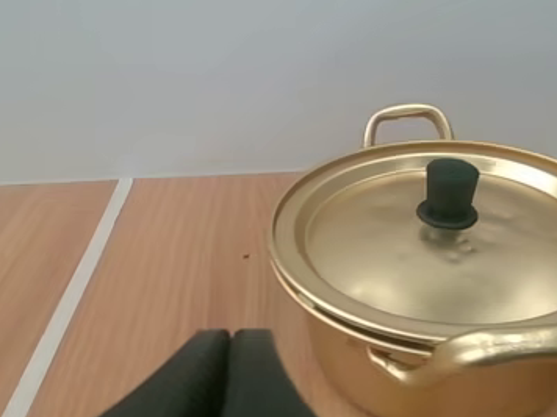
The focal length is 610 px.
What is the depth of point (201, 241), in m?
0.423
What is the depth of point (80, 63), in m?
0.454
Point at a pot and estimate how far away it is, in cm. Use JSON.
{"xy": [457, 270], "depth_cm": 25.5}
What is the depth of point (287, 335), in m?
0.338
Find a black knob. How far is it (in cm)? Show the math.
Location: (454, 177)
Edge pixels: (446, 228), (449, 158)
Apparent span = sqrt((449 - 446)^2 + (228 - 158)^2) = 70 px
Physical span ≈ 3.2 cm
Depth = focal length * physical span / apparent span = 610 * 3.2 / 70 = 27.9 cm
